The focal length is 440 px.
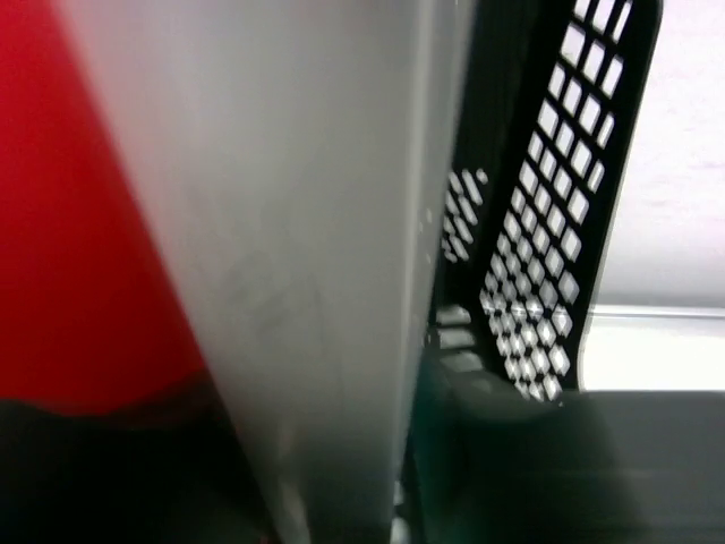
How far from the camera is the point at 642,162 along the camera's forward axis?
350 mm

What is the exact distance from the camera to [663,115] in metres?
0.324

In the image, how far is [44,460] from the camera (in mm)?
31

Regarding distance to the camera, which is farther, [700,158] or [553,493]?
[700,158]

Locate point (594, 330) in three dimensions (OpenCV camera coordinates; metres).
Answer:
(0.204, 0.047, 0.393)

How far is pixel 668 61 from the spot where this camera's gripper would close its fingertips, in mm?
309

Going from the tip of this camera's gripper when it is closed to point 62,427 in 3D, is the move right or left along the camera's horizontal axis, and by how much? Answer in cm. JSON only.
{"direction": "left", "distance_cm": 1.7}

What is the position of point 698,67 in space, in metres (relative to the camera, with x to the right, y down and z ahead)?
(0.230, -0.145, 0.302)

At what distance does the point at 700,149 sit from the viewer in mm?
342

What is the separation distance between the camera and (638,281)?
43.3 centimetres

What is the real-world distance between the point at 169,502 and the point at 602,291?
0.472m

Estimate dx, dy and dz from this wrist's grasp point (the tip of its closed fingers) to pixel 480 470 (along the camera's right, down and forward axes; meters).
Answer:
(0.015, -0.002, -0.116)

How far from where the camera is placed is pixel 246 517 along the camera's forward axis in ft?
0.227

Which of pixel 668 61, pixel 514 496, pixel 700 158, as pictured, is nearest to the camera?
pixel 514 496

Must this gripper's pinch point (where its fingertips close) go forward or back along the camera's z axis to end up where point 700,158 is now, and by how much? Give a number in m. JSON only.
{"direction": "forward", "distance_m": 0.197}

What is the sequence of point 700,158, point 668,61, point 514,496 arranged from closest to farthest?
1. point 514,496
2. point 668,61
3. point 700,158

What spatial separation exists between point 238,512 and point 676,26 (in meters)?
0.370

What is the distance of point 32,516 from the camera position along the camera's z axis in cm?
2.9

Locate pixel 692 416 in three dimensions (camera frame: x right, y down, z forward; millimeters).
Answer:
(25, 11, 33)

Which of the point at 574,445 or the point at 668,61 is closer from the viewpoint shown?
the point at 574,445

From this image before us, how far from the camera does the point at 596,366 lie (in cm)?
36.2

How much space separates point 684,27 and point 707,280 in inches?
10.01

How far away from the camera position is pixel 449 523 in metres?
0.047

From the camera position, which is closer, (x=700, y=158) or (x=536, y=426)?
(x=536, y=426)

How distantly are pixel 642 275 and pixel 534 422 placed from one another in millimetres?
473
